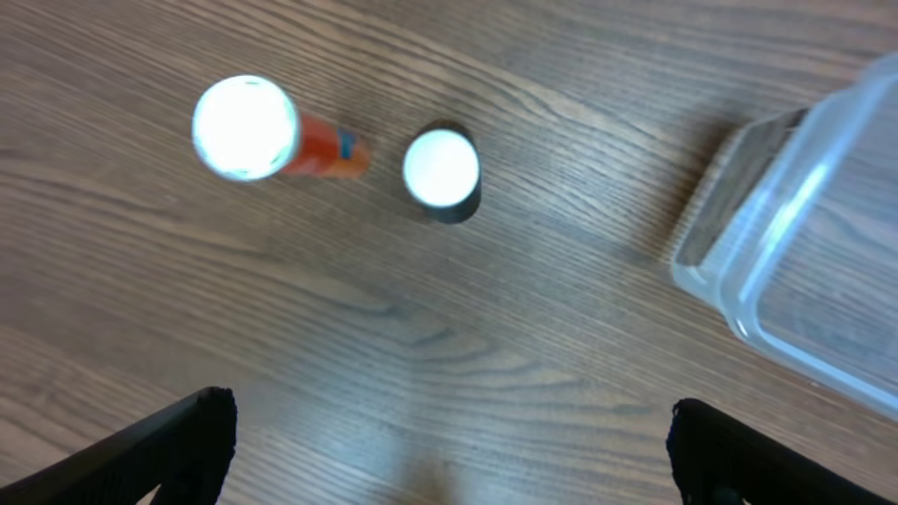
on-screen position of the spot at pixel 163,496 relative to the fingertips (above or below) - Below.
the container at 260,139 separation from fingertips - 11.0 centimeters.
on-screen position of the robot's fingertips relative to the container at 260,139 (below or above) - Below.
